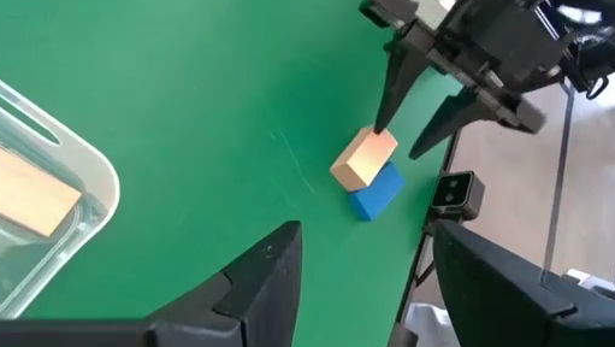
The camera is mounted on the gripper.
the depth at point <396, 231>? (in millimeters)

I'd estimate 384 mm.

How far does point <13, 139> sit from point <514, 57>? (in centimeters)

It's about 31.9 cm.

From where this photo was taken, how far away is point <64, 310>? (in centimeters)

Looks like 23.3 cm.

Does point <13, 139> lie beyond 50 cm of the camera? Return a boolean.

false

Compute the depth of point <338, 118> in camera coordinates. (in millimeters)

It's roughly 374 mm from the lens.

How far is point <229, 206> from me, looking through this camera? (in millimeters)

Close to 298 mm.

